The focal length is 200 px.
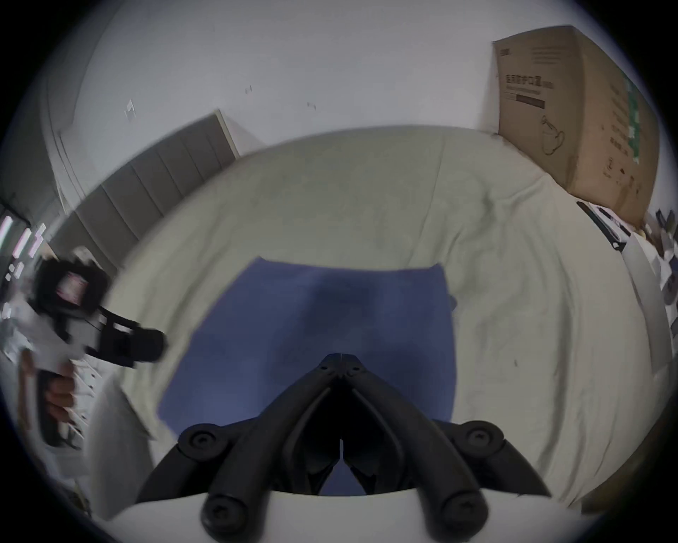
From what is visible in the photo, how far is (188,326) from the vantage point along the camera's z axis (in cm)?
21.3

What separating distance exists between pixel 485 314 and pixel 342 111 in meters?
1.042

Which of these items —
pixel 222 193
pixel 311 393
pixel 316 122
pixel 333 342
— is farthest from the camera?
pixel 316 122

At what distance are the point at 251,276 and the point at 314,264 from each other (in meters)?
0.087

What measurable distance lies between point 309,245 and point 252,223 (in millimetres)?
157

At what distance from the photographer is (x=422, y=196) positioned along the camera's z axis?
29.4 centimetres

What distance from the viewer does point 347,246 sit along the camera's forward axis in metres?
0.248

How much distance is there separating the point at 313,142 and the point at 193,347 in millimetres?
834

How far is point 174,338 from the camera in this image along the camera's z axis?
0.663 ft

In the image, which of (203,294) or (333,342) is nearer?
(333,342)

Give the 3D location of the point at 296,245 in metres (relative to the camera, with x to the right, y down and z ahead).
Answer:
(-0.058, -0.036, 0.271)

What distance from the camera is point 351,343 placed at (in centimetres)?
17.0

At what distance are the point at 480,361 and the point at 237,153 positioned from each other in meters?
1.467

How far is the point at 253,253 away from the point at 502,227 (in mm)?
364

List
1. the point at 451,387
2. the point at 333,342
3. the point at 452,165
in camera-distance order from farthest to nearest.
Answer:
1. the point at 452,165
2. the point at 333,342
3. the point at 451,387

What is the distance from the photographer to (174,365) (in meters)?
0.174

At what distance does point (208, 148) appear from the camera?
835 millimetres

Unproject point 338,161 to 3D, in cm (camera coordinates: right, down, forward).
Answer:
(-0.2, -29.5, 48.3)

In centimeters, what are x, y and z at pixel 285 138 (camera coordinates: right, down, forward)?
(-29.8, -75.4, 94.6)

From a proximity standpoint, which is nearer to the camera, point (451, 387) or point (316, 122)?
point (451, 387)

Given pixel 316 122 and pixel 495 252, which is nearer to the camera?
pixel 495 252

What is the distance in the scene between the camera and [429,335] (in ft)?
0.512

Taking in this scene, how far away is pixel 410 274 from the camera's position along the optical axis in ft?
0.659
